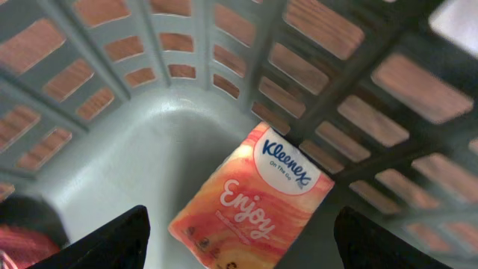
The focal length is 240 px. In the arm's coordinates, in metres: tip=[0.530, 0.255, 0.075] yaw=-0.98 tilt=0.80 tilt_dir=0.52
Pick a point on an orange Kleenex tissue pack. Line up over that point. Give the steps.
Orange Kleenex tissue pack: pixel (240, 223)
Going straight down, the gripper lands at: (235, 220)
Gap right in the picture ≈ 0.002 m
Gap up in the picture ≈ -0.001 m
Picture right, in the arm's axes = (cos(yaw), sin(yaw)) = (cos(-0.98), sin(-0.98)) = (0.557, -0.830)
Picture up, in the arm's axes = (-sin(yaw), cos(yaw)) = (0.830, 0.557)
Move = gap right × picture right + gap up × picture up = 0.002 × (0.557, -0.830) + (-0.001) × (0.830, 0.557) = (0.000, -0.002) m
New position = tip + move = (0.530, 0.255) + (0.000, -0.002) = (0.530, 0.253) m
Length of the move = √(0.000² + (-0.002)²) = 0.002 m
Lined up already (within 0.02 m)? 0.002 < 0.02, so yes
